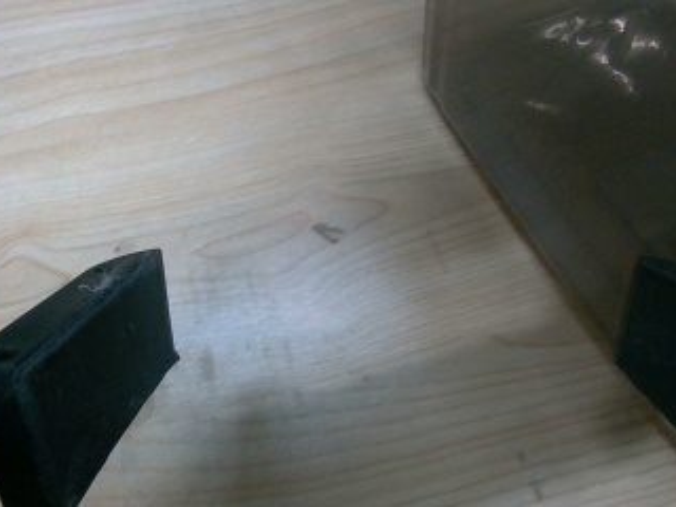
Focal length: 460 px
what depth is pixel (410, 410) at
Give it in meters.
Roughly 0.122 m.
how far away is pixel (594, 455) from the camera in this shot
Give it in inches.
The camera is 4.6 in from pixel (594, 455).
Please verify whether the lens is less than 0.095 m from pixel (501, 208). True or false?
False.
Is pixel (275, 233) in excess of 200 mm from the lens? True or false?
False.
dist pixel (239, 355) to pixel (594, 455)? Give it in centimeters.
Approximately 9.7 cm.
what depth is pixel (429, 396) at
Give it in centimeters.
Around 12.3 cm.
